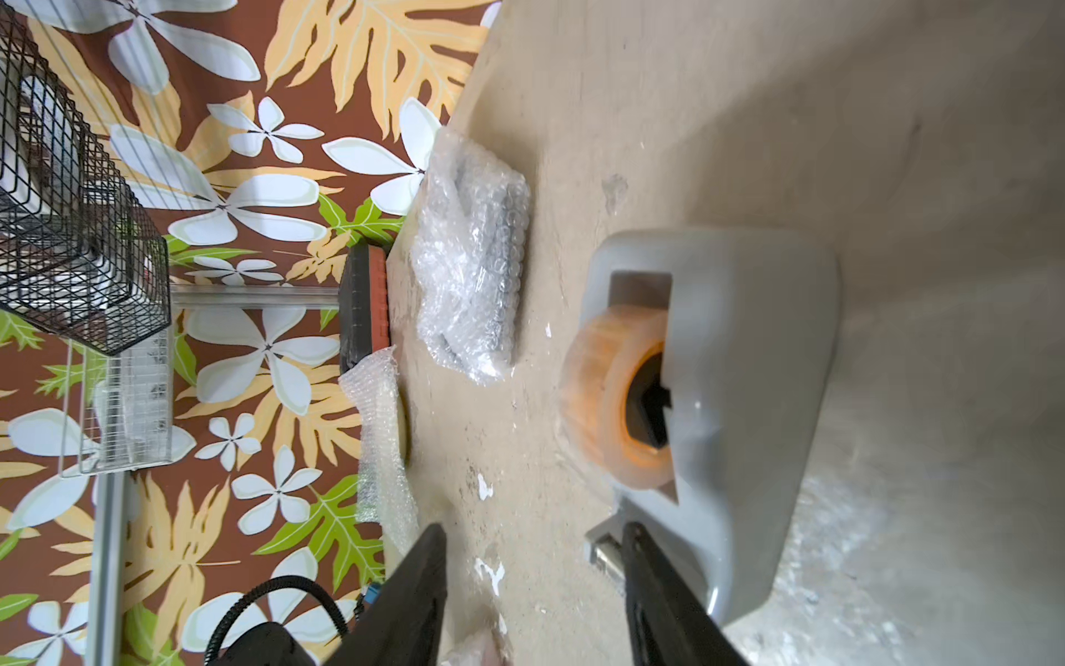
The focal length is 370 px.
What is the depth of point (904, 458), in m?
0.096
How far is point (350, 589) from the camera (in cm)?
76.3
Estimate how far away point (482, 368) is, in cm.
25.1
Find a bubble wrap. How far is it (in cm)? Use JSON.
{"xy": [467, 251], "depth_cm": 23.4}
